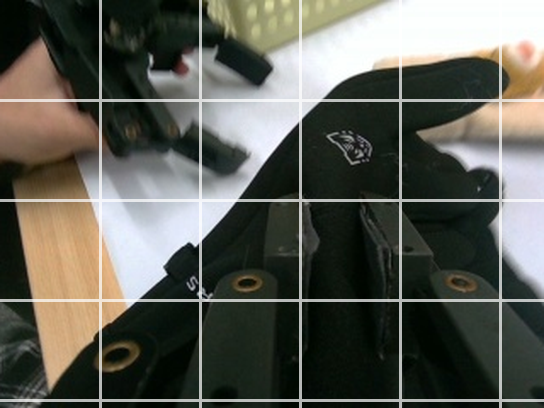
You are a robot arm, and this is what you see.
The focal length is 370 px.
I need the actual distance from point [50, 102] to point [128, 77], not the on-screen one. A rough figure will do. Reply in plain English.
The estimated distance from point [128, 77] to point [50, 102] is 6 centimetres.
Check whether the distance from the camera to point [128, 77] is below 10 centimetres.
no
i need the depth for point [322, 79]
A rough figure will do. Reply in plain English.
The depth of point [322, 79] is 28 centimetres.
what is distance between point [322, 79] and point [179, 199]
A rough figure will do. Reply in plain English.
The direct distance between point [322, 79] and point [179, 199] works out to 14 centimetres.
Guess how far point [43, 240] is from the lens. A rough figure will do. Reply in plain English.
The distance between the camera and point [43, 240] comes out to 25 centimetres.
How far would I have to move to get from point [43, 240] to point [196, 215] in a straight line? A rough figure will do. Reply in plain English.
The segment joining point [43, 240] and point [196, 215] has a length of 11 centimetres.
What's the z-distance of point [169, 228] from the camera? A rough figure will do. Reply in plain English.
Point [169, 228] has a depth from the camera of 23 centimetres.
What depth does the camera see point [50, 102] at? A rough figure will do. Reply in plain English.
Seen from the camera, point [50, 102] lies at a depth of 23 centimetres.
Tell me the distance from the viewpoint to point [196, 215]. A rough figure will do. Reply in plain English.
Seen from the camera, point [196, 215] lies at a depth of 23 centimetres.
